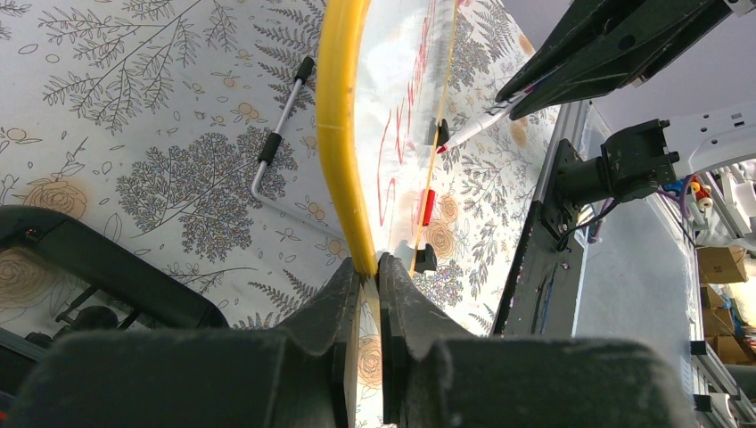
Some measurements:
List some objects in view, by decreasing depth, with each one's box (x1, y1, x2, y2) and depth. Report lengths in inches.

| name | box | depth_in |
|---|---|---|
| cardboard box | [703, 309, 735, 336] | 64.8 |
| cardboard box | [697, 247, 748, 284] | 43.3 |

